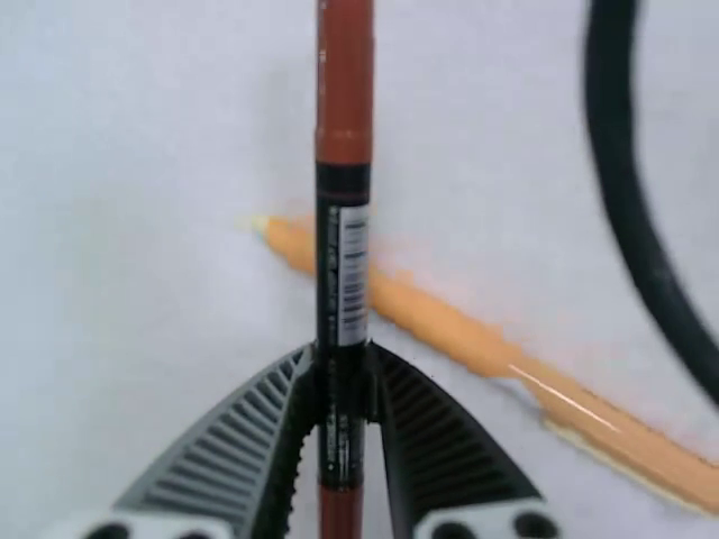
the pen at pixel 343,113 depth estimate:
0.10 m
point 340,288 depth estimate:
0.11 m
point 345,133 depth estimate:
0.10 m
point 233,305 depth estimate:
0.18 m
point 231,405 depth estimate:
0.10 m
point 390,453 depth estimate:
0.10 m
